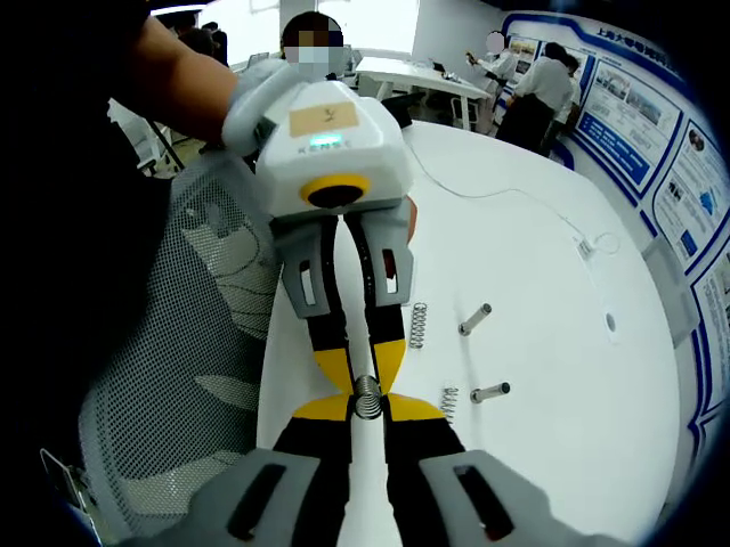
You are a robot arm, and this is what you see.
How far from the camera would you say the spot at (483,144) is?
59.9cm

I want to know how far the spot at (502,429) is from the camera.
20.4cm

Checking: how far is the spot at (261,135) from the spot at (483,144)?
74.6cm

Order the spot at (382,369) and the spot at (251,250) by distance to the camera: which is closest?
the spot at (382,369)

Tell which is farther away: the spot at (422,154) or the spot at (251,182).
the spot at (422,154)

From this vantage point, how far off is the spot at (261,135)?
8.3cm

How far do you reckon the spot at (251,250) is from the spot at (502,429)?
37.0cm

